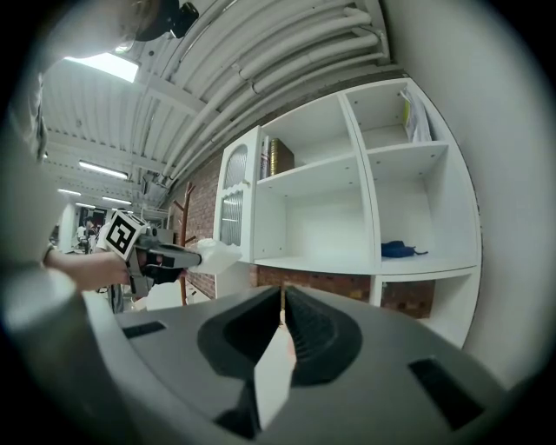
Seen from the camera, of the spot at pixel <163, 173> and the spot at pixel <347, 251> the further one is the spot at pixel <163, 173>.
The spot at pixel <293, 232> has a depth from the camera of 26.5 inches.
Of the spot at pixel <183, 119> and the spot at pixel <301, 195>, the one in front from the camera's view is the spot at pixel <301, 195>.
Of the two, the spot at pixel <309, 265> and the spot at pixel <175, 125>, the farther is the spot at pixel <175, 125>.
Straight-line distance, the spot at pixel <309, 265> to the spot at pixel <293, 232>: 12.0 inches.
